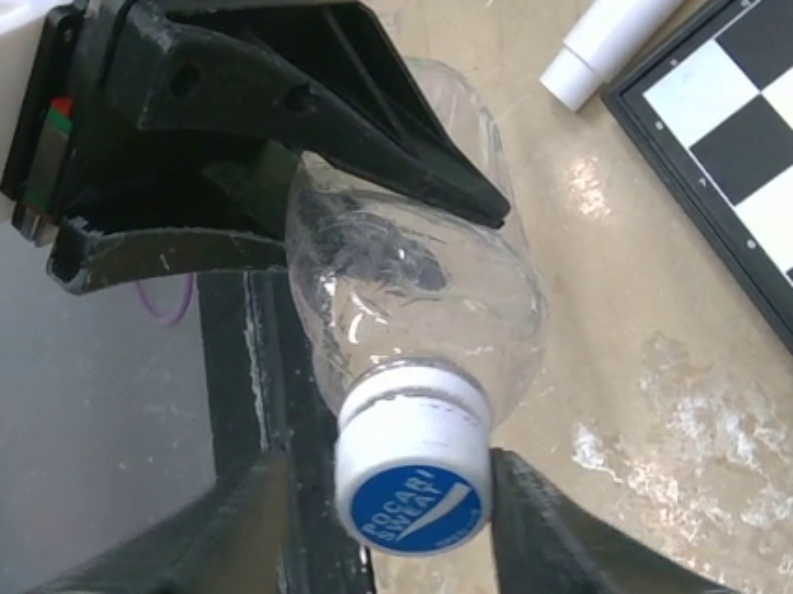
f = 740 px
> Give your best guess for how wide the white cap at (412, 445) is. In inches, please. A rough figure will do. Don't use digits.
One inch.
